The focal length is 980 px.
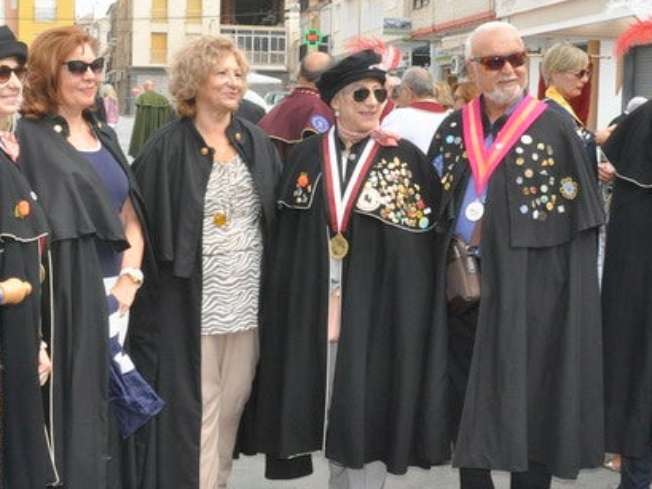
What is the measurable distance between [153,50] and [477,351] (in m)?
62.8

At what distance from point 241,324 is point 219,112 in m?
0.90

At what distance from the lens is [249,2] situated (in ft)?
207

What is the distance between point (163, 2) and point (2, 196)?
201 ft

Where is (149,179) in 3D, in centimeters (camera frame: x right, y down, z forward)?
(-75, -28, 408)

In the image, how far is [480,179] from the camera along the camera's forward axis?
4.02m

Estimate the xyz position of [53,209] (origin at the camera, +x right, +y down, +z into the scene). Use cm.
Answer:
(-98, -13, 346)

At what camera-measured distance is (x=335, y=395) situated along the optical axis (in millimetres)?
4057

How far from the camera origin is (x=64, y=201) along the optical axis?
3.49 meters

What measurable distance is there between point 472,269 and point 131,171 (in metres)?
1.45

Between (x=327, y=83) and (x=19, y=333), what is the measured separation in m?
1.67

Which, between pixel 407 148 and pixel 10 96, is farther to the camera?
pixel 407 148

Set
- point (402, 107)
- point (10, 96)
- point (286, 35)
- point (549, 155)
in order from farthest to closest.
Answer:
1. point (286, 35)
2. point (402, 107)
3. point (549, 155)
4. point (10, 96)

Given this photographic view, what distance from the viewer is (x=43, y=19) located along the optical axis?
195 ft

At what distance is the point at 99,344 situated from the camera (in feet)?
11.7

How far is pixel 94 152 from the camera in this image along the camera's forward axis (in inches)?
152

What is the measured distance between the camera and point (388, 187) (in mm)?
4039

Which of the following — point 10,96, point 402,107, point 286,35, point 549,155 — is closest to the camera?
point 10,96

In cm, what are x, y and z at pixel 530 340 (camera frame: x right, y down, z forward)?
(82, 38, 402)

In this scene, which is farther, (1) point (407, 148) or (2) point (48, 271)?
(1) point (407, 148)

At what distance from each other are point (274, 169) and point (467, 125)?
85 centimetres

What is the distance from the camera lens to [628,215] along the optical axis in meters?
4.39
